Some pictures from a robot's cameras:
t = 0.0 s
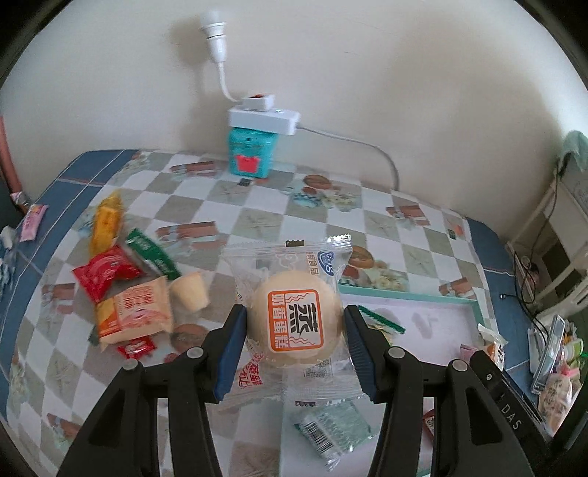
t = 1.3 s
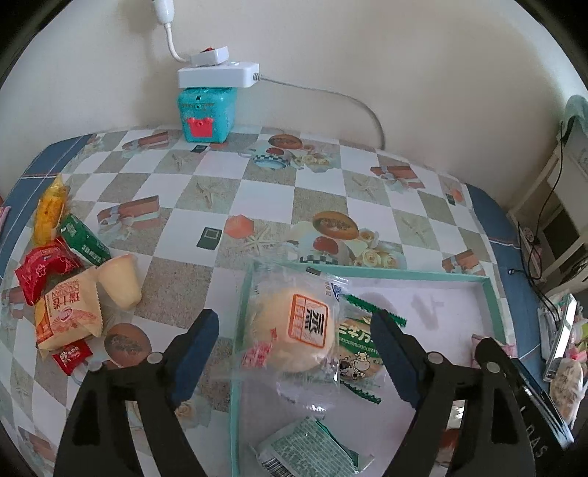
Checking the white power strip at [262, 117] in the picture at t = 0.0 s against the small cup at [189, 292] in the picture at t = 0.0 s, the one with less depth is the small cup.
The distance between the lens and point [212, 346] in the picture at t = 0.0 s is three inches.
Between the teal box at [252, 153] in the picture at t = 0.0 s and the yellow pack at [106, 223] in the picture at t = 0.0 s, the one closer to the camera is the yellow pack.
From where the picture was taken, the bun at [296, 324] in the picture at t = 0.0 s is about four inches away.
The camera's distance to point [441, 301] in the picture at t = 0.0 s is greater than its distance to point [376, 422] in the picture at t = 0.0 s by three inches.
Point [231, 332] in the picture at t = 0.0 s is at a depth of three inches.
